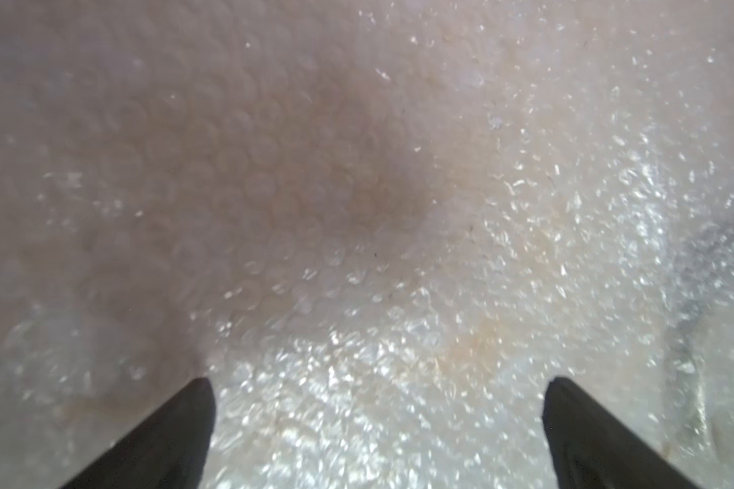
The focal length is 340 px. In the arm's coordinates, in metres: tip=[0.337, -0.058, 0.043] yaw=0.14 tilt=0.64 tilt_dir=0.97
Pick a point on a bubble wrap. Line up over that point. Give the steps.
Bubble wrap: pixel (350, 159)
Spot straight below the gripper: (337, 351)
Gap right in the image ≈ 0.005 m
Gap up in the image ≈ 0.065 m
Image right, in the arm's axes = (cos(yaw), sin(yaw)) = (cos(0.14), sin(0.14)) = (0.990, 0.140)
Image up, in the arm's axes = (-sin(yaw), cos(yaw)) = (-0.140, 0.990)
Move = gap right * image right + gap up * image up = 0.005 * (0.990, 0.140) + 0.065 * (-0.140, 0.990) = (-0.004, 0.065) m
Target = tip + move = (0.337, -0.058) + (-0.004, 0.065) = (0.333, 0.007) m
Distance to move = sqrt((-0.004)^2 + 0.065^2) = 0.065 m
Lined up before moving (within 0.02 m)? 0.065 >= 0.02, so no
